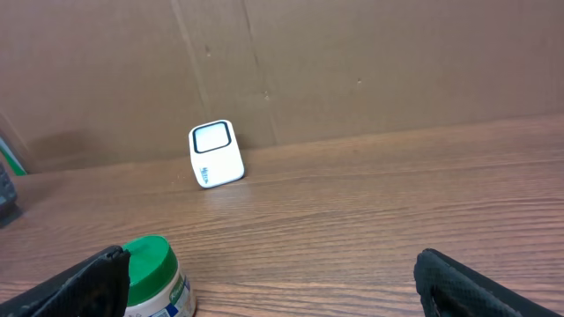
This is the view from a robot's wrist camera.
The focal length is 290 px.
Input: Align with the jar at <161, 298>: left or right?
Output: left
Input: Question for the scene: gripper goes 0.04m ahead in its facing direction — is the jar at <161, 298> still beyond it? Answer yes or no.
Output: yes
Input: How much up-down offset separates the jar at <161, 298> from the TCP's approach line in the tool frame (m)? Count up as positive.
Output: -0.150
